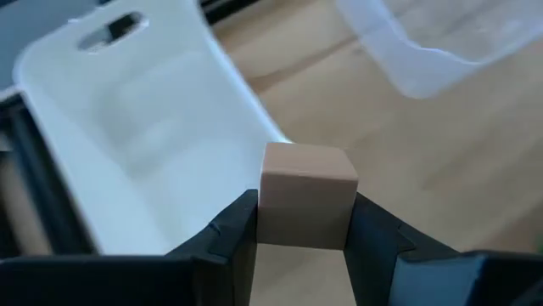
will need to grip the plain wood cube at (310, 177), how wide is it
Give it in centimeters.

2.9 centimeters

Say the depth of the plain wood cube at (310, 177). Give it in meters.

0.084 meters

